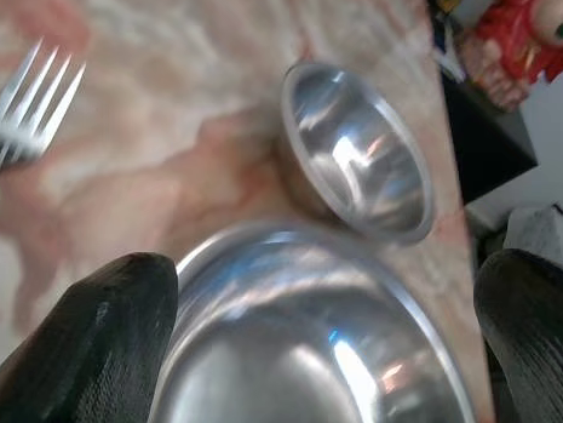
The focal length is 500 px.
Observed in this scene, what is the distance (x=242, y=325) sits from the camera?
209 mm

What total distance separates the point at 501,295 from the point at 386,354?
0.503 feet

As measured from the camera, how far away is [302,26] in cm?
41.3

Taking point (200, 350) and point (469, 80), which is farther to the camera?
point (469, 80)

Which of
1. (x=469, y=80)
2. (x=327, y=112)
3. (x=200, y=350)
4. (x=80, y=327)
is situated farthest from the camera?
(x=469, y=80)

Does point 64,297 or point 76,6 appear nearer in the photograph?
point 64,297

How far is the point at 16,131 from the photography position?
0.196 m

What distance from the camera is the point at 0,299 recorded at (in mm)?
166

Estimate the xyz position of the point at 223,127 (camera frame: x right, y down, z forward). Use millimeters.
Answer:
(-33, -47, 283)

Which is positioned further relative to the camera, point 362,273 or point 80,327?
point 362,273

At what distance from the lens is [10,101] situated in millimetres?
204

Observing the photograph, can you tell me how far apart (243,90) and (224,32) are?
5.0 centimetres

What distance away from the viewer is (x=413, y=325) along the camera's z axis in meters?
0.229

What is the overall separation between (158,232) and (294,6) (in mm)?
279

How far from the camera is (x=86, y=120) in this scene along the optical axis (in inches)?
8.93

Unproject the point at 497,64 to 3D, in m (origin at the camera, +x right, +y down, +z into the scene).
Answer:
(0.560, -0.379, 1.278)

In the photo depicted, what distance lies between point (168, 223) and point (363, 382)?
0.121 meters

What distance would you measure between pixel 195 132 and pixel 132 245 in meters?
0.083

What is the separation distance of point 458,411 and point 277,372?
87mm

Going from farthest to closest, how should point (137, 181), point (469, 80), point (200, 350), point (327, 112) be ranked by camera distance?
point (469, 80)
point (327, 112)
point (137, 181)
point (200, 350)

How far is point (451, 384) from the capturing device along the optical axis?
0.738 ft

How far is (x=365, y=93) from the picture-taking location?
0.323 metres

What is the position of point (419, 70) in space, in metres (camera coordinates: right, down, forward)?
(0.154, -0.156, 0.551)
